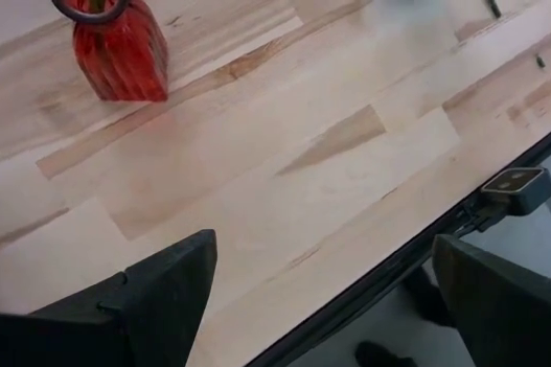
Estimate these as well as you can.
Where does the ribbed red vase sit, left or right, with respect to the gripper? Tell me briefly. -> My answer: left.
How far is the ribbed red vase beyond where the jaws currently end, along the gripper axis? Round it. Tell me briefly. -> It's 0.12 m.
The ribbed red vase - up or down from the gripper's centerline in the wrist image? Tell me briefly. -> That's a move up.
